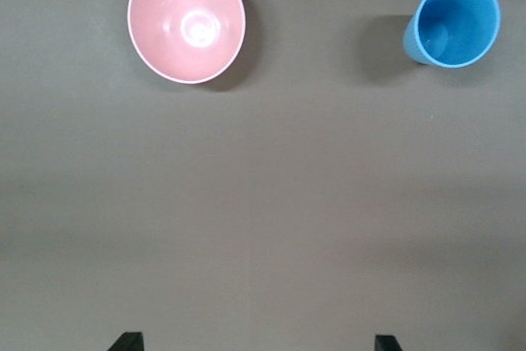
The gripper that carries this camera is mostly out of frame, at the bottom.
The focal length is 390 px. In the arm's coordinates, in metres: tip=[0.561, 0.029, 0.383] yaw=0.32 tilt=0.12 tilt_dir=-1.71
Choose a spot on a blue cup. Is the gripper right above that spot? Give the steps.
Blue cup: pixel (453, 27)
Spot straight below the gripper: (292, 182)
Gap right in the image ~ 0.195 m
Gap up in the image ~ 0.190 m
Image right, in the arm's axes = (cos(yaw), sin(yaw)) = (cos(0.32), sin(0.32)) = (0.949, 0.315)
Image up, in the arm's axes = (-sin(yaw), cos(yaw)) = (-0.315, 0.949)
Move = gap right * image right + gap up * image up = 0.195 * (0.949, 0.315) + 0.190 * (-0.315, 0.949) = (0.125, 0.242) m
New position = tip + move = (0.561, 0.029) + (0.125, 0.242) = (0.686, 0.271) m
Distance to move = sqrt(0.125**2 + 0.242**2) = 0.272 m
Lined up (within 0.02 m)? 0.272 >= 0.02, so no
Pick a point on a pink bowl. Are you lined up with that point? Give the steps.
Pink bowl: pixel (186, 16)
Spot straight below the gripper: (292, 182)
Gap right in the image ~ -0.129 m
Gap up in the image ~ 0.214 m
Image right, in the arm's axes = (cos(yaw), sin(yaw)) = (cos(0.32), sin(0.32)) = (0.949, 0.315)
Image up, in the arm's axes = (-sin(yaw), cos(yaw)) = (-0.315, 0.949)
Move = gap right * image right + gap up * image up = -0.129 * (0.949, 0.315) + 0.214 * (-0.315, 0.949) = (-0.190, 0.162) m
New position = tip + move = (0.561, 0.029) + (-0.190, 0.162) = (0.371, 0.191) m
Distance to move = sqrt((-0.190)**2 + 0.162**2) = 0.250 m
Lined up (within 0.02 m)? 0.250 >= 0.02, so no
